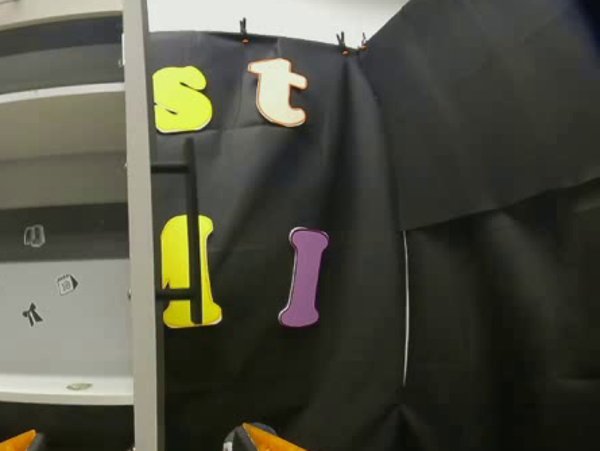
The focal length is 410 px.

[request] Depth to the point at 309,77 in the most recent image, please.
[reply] Approx. 132.0 centimeters.
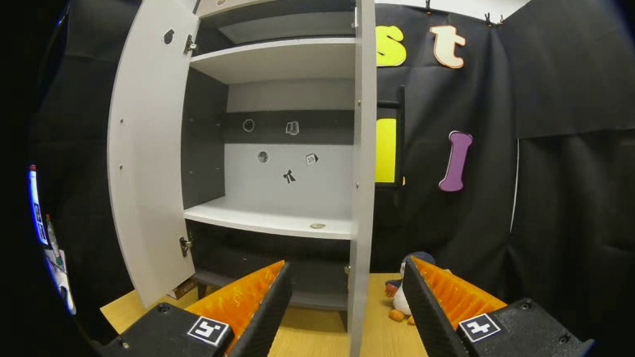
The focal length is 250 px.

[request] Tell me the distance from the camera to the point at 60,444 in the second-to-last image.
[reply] Approx. 57.1 centimeters.
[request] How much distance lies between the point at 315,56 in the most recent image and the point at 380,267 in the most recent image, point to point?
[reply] Approx. 99.5 centimeters.
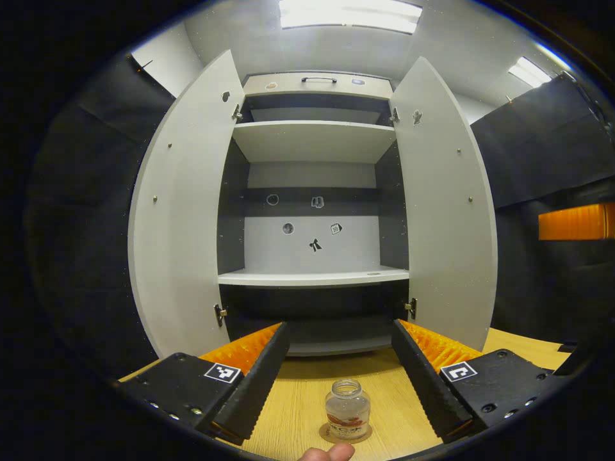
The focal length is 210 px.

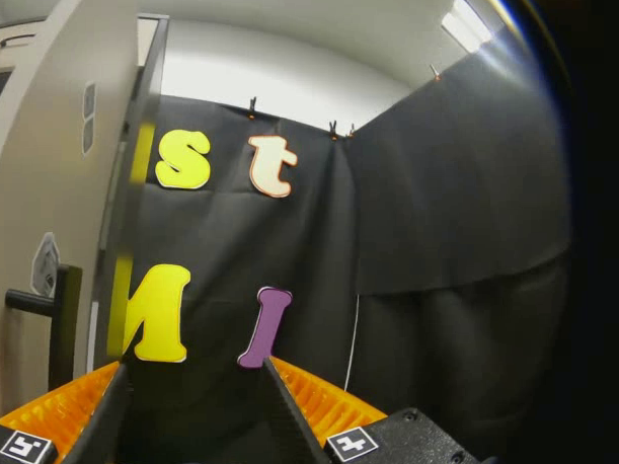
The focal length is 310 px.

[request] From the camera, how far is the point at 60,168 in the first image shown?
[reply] Approx. 70.0 centimeters.
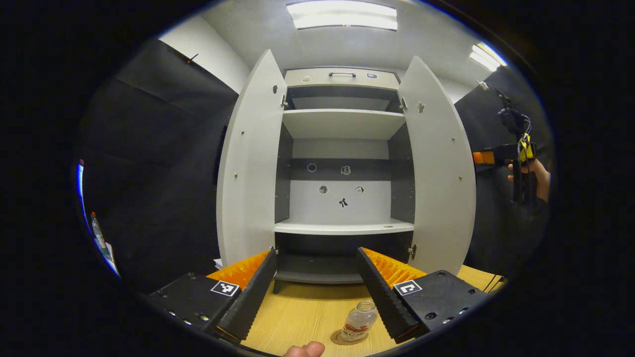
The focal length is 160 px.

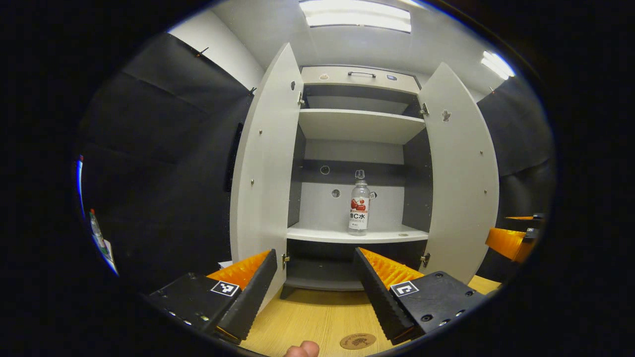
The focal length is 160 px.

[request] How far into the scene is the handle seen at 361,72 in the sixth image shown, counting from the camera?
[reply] Approx. 48.8 centimeters.
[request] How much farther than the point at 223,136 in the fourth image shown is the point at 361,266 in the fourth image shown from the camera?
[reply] Approx. 16.1 centimeters.
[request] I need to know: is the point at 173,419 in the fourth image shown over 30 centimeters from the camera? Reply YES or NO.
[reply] YES.
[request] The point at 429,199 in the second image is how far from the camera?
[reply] Approx. 100.4 centimeters.
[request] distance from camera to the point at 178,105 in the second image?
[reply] Approx. 53.8 centimeters.
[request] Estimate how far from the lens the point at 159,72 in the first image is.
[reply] Approx. 111.1 centimeters.
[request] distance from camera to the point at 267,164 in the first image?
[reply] Approx. 116.5 centimeters.
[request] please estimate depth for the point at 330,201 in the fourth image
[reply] Approx. 120.3 centimeters.
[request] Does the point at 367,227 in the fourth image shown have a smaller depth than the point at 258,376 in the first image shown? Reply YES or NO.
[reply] NO.
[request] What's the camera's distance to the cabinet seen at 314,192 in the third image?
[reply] Approx. 71.4 centimeters.
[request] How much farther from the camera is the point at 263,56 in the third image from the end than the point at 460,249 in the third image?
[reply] 105.3 centimeters.
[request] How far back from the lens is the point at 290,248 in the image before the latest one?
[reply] Approx. 67.9 centimeters.
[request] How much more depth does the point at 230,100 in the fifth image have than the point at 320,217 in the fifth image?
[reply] Approx. 30.5 centimeters.
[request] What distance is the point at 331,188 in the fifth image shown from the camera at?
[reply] Approx. 72.3 centimeters.
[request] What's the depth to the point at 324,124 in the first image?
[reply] Approx. 128.6 centimeters.
